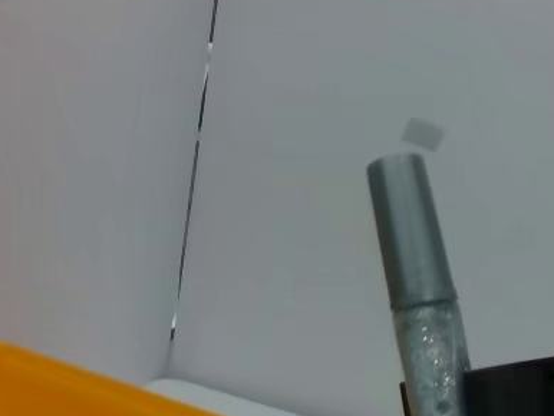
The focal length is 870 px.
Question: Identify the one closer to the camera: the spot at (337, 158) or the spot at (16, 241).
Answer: spot at (16, 241)

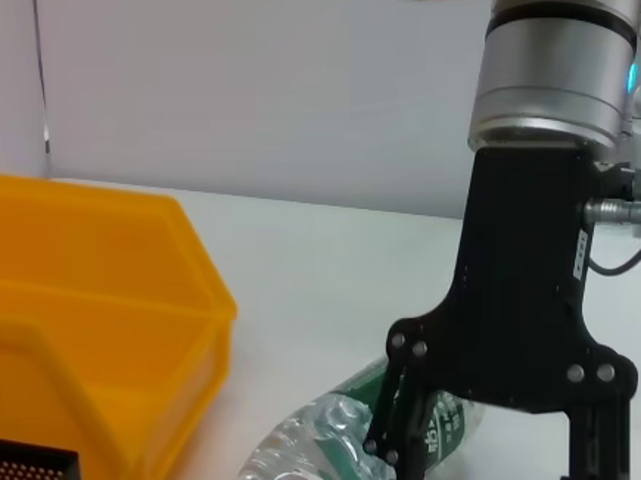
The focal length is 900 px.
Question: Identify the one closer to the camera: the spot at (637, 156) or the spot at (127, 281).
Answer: spot at (127, 281)

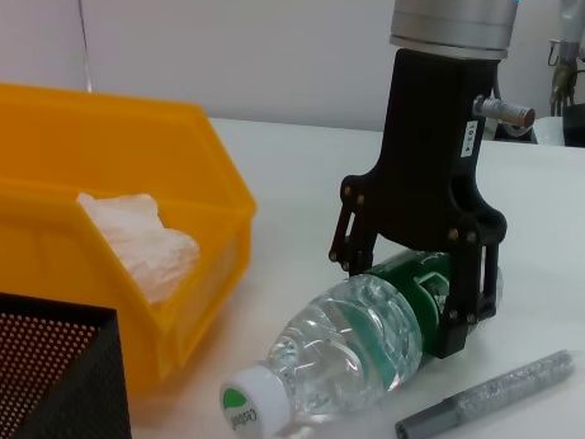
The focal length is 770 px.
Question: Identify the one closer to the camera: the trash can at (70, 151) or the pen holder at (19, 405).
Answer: pen holder

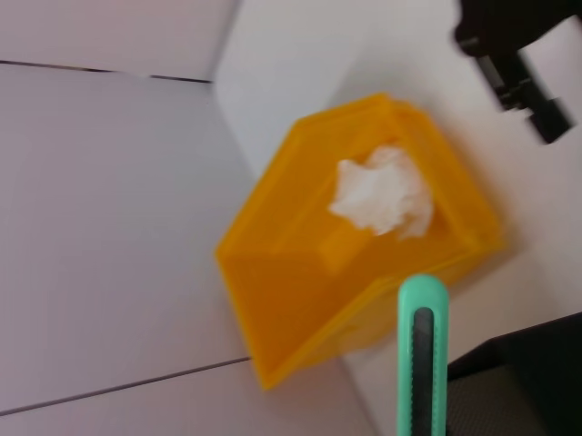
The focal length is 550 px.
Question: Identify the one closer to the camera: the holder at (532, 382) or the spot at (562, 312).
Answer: holder at (532, 382)

